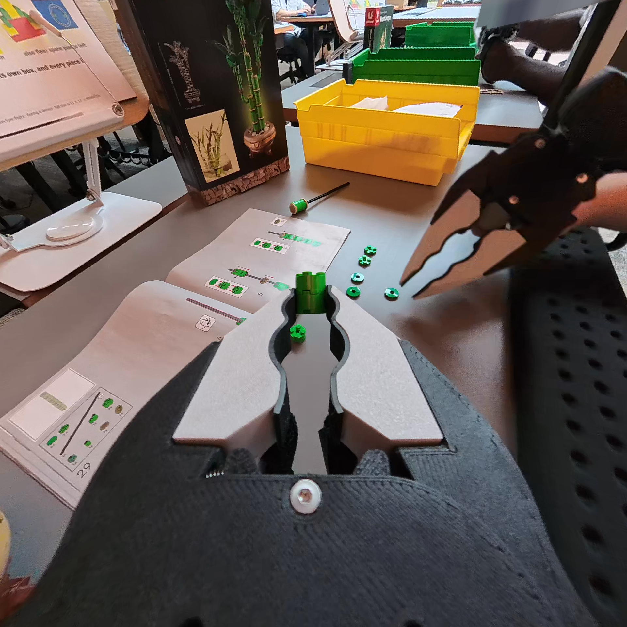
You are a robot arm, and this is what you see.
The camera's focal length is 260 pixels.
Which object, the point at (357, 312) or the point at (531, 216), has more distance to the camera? That's the point at (531, 216).
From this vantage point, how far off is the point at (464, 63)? That's 55.9 centimetres.
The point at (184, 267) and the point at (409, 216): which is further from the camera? Looks like the point at (409, 216).
